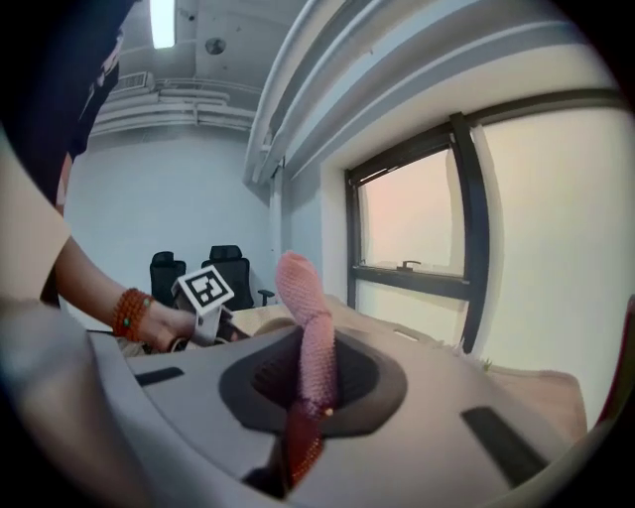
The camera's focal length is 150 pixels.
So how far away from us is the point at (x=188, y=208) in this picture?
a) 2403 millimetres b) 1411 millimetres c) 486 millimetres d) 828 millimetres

b

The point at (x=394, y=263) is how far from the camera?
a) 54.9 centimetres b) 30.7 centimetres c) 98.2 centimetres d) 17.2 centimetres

c

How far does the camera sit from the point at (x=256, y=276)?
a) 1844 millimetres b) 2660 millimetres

a

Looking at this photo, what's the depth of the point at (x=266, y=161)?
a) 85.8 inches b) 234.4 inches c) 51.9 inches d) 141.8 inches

c

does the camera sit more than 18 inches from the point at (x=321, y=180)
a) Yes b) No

a

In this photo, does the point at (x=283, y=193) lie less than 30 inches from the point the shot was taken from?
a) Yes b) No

b

